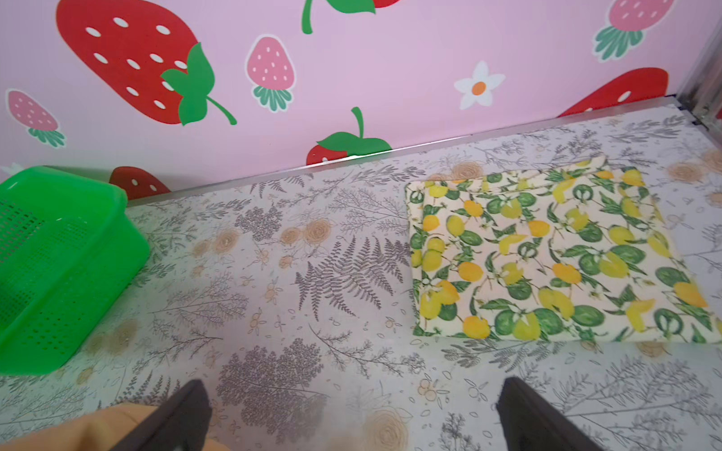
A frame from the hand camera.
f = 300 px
From the lens, the spot at (452, 172) is about 0.421 m away.
The spot at (271, 148) sits 0.509 m from the camera.
The depth of the spot at (143, 89) is 0.437 m.
The spot at (395, 181) lies at roughly 0.438 m from the camera.
